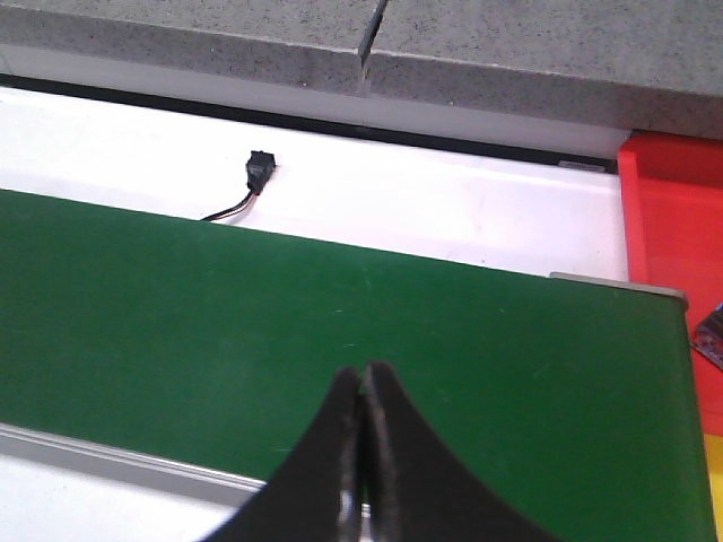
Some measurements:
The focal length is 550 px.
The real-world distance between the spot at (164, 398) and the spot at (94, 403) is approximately 3.6 cm.
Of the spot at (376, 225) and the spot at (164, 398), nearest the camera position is the spot at (164, 398).
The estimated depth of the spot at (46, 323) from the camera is 32.1 cm.
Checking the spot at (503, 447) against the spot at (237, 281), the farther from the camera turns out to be the spot at (237, 281).
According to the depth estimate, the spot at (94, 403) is 29.2 cm from the camera.
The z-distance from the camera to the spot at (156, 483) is 31.4 cm.
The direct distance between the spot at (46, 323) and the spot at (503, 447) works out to 26.0 cm.
